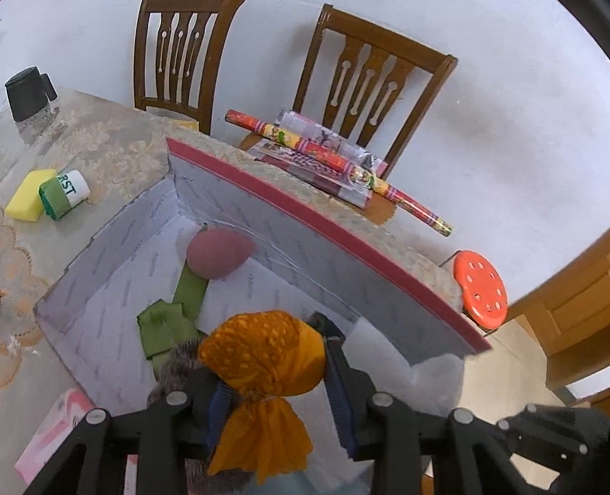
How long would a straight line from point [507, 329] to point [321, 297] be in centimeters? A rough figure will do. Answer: 168cm
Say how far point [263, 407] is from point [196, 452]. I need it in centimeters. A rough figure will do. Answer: 4cm
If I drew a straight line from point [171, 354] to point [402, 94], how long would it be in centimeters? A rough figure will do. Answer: 85cm
